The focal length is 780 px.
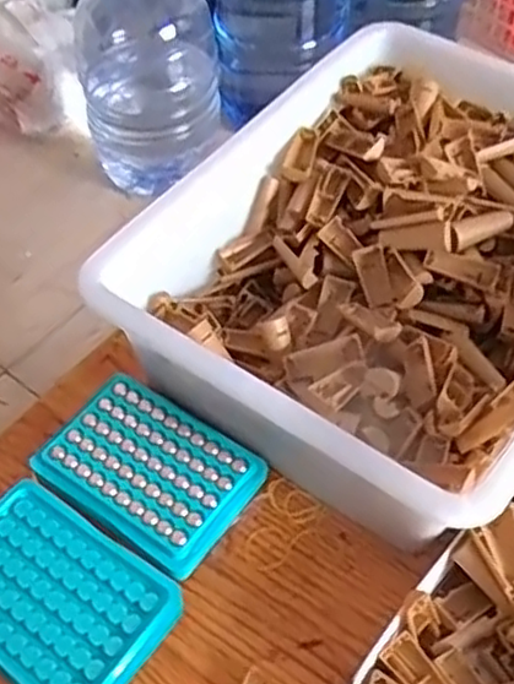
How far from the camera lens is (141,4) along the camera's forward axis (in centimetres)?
122.4

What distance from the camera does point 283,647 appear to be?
457mm

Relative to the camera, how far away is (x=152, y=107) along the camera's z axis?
58.99 inches

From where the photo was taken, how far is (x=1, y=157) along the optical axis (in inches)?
62.38

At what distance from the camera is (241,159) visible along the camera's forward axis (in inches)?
22.40

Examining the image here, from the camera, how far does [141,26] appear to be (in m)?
1.273

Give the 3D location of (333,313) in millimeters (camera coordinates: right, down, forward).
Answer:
(53, -20, 557)

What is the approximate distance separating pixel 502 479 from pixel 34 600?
0.270m

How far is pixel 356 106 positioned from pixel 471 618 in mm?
398

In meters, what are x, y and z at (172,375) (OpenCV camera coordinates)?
(-0.057, 0.023, 0.528)

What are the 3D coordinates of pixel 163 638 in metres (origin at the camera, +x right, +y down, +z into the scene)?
(-0.056, 0.177, 0.455)

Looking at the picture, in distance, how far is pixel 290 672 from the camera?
0.447m

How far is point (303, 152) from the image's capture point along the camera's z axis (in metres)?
0.603

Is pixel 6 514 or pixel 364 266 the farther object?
pixel 364 266

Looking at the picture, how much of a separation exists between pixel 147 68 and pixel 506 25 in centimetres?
82.0

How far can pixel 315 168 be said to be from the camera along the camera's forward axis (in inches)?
23.21

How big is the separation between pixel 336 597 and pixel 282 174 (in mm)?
309

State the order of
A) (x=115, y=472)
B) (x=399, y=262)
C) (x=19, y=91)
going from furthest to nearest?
(x=19, y=91) → (x=399, y=262) → (x=115, y=472)

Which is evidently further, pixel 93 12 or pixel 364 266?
pixel 93 12

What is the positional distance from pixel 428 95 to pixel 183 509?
0.374 metres

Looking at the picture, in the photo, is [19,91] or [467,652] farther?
[19,91]

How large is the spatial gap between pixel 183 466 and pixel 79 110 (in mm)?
1238

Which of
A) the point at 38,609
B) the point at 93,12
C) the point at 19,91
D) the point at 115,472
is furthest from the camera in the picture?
the point at 19,91
